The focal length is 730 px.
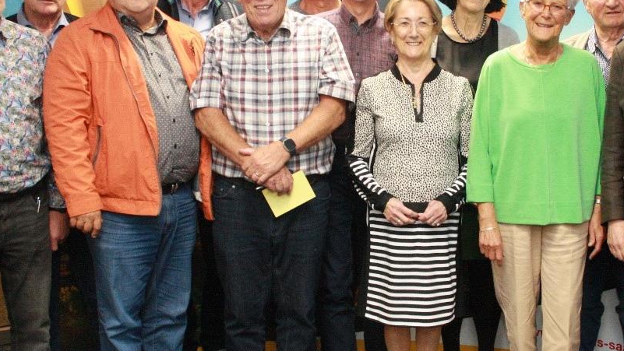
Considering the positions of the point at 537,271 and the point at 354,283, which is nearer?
the point at 537,271

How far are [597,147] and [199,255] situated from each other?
187 centimetres

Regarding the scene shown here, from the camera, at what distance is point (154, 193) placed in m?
2.67

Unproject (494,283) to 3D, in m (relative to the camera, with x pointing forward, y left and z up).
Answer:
(2.85, -0.71, -0.42)

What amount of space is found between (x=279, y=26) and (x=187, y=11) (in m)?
0.79

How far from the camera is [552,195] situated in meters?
2.52

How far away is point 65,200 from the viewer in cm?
262

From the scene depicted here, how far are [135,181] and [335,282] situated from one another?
2.85ft

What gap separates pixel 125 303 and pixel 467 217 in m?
1.36

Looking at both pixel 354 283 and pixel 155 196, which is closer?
pixel 155 196

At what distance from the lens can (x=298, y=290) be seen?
2.77 metres

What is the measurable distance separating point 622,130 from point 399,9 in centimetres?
91

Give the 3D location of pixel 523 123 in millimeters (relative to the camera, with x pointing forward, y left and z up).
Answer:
(2513, -739, 182)

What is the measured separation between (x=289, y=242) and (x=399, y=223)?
0.42 meters

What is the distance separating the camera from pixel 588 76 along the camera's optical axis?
251 cm

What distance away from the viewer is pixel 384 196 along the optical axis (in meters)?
2.63

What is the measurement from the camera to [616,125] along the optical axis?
98.6 inches

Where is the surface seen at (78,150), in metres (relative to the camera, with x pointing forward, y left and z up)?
(2.62, 0.80, 0.09)

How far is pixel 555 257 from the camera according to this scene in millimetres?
2586

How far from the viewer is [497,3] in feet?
10.1
